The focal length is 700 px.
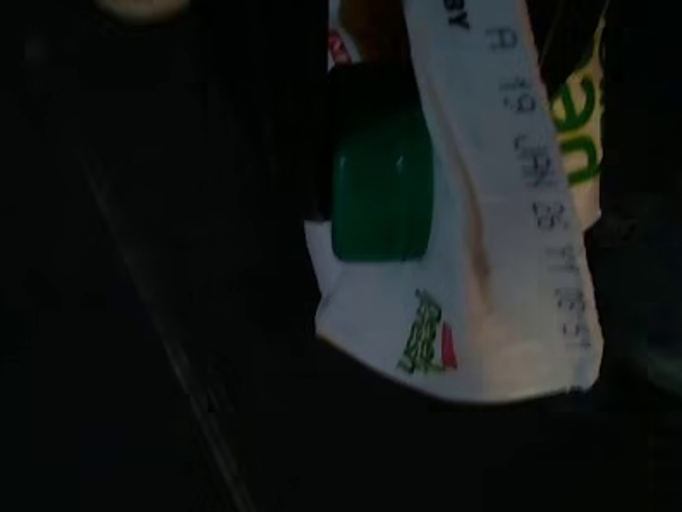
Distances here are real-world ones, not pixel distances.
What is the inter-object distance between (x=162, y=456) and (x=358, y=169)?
0.445m

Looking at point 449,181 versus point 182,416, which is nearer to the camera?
point 449,181

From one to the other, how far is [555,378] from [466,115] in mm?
40

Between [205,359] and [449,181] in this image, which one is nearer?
[449,181]

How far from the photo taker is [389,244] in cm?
9.2

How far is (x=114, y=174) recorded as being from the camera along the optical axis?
50.2cm

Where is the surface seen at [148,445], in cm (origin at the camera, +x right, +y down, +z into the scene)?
(-13.6, 13.4, 48.6)

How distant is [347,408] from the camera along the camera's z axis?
0.499m

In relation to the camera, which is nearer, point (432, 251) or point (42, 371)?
point (432, 251)

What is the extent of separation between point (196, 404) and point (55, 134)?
22.0cm

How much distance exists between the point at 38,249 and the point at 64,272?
2.5 cm

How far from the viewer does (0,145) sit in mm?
497

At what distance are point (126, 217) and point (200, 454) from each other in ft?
0.585

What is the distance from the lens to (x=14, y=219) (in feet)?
1.629

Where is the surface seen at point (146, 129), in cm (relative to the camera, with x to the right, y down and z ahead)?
(-14.1, -9.2, 50.4)

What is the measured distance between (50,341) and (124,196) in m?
0.116

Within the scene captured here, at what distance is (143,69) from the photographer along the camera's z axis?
50.3 cm

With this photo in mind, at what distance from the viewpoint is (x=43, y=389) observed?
48.9 centimetres

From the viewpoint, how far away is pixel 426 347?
0.342 feet

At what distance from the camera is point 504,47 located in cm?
6.8

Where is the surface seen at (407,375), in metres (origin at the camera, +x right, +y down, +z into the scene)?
(0.011, 0.019, 0.111)
